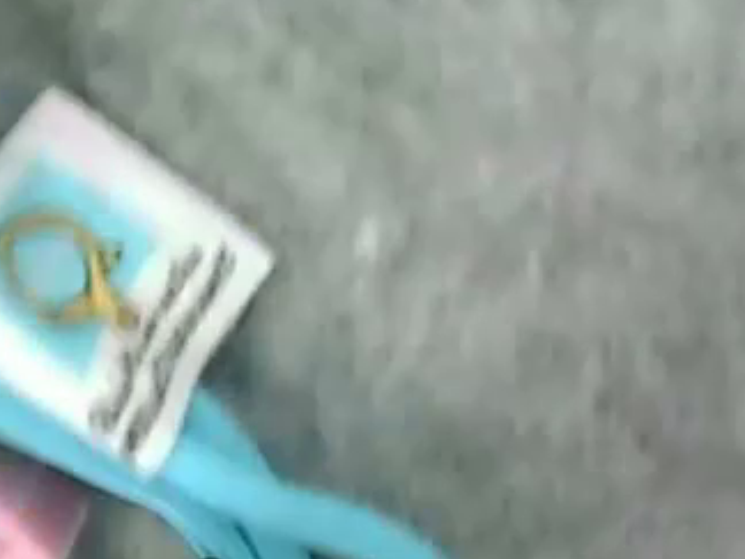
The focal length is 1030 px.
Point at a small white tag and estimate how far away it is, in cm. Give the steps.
Position in the image: (88, 274)
Edges: (16, 392), (171, 175)
Apparent size = sqrt((171 - 16)**2 + (392 - 175)**2) = 267 px
True size ~ 2.8 cm
Distance from the camera = focal length * true size / apparent size = 1030 * 2.8 / 267 = 10.8 cm
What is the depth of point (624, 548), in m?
0.131
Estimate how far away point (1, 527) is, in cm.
11.3
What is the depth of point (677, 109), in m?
0.114
